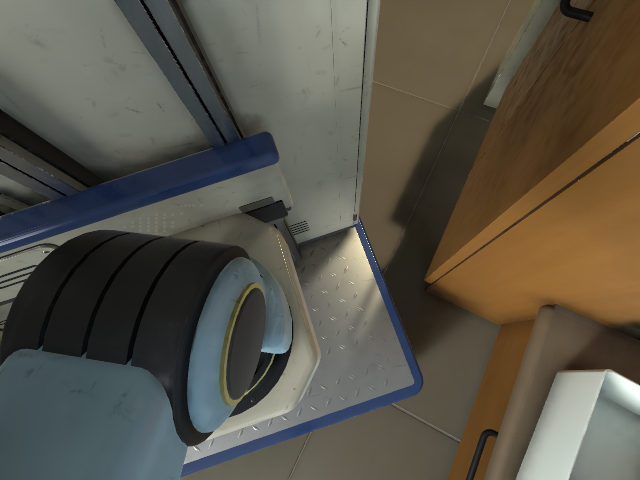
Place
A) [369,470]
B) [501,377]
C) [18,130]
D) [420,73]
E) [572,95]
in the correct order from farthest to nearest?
1. [420,73]
2. [369,470]
3. [501,377]
4. [572,95]
5. [18,130]

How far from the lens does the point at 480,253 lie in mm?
477

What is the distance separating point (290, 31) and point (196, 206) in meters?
0.170

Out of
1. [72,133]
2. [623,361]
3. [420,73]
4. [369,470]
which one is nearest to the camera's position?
[72,133]

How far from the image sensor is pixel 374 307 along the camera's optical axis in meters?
0.647

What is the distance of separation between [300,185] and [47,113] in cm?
26.7

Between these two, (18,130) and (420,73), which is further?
(420,73)

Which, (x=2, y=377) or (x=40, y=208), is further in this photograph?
(x=40, y=208)

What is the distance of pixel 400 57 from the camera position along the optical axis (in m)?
1.033

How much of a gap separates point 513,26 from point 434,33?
0.802ft

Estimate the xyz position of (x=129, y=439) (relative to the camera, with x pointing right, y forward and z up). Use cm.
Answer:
(-7.8, 13.5, -8.2)

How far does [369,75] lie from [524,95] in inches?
16.03

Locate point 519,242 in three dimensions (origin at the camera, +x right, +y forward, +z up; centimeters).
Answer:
(24.3, 39.9, -0.3)

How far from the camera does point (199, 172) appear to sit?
0.888 feet

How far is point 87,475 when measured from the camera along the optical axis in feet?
0.408

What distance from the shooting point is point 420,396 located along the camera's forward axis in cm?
73.7

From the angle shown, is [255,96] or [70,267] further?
[255,96]

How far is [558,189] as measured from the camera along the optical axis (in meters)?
0.291

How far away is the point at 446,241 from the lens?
66.8 centimetres

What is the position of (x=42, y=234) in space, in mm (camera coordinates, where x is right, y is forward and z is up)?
(-229, 270, 5)

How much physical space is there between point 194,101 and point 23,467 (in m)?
0.211

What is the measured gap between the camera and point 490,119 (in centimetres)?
94.0

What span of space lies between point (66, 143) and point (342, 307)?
50.8 centimetres
